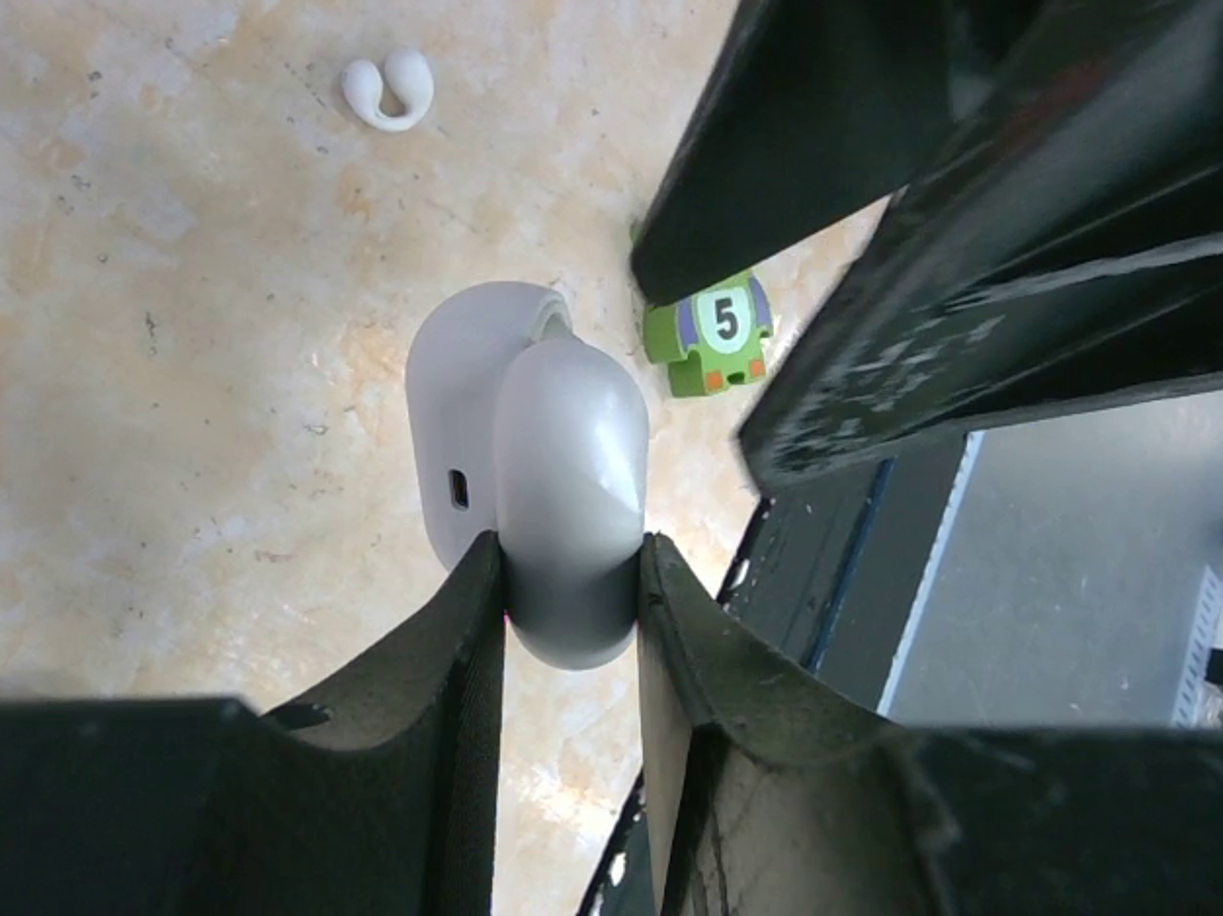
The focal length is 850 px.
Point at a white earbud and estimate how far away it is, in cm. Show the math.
Pixel: (409, 81)
Endpoints: (350, 103), (433, 81)
Size in the image = sqrt((433 - 350)**2 + (103 - 81)**2) = 86 px
True size ~ 2.7 cm
Distance from the camera = focal length * true size / size in the image = 850 * 2.7 / 86 = 26.7 cm
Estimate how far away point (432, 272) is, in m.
0.274
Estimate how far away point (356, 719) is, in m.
0.072
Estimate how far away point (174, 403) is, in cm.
22.8
